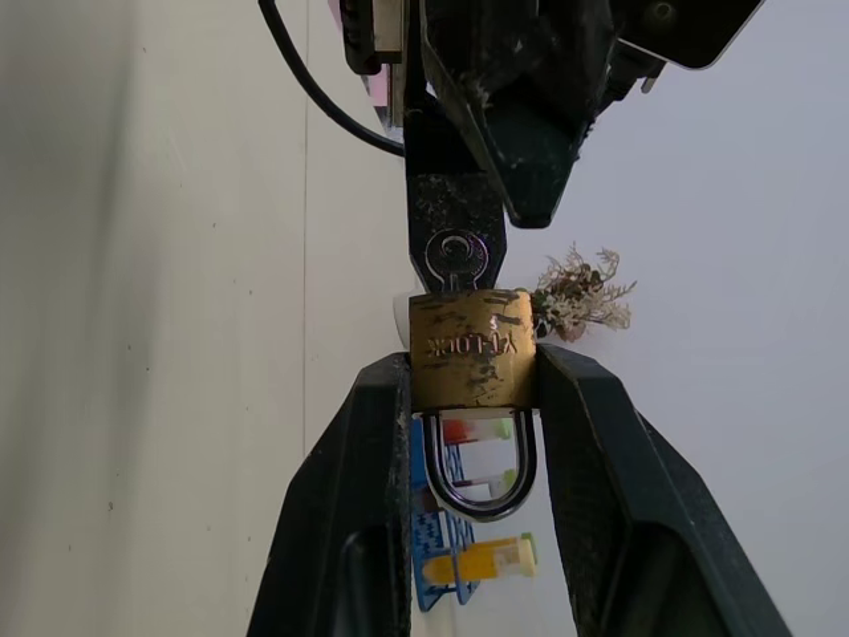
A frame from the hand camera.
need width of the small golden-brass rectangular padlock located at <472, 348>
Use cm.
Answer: Approx. 2.4 cm
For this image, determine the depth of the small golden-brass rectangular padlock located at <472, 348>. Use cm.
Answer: Approx. 9.8 cm
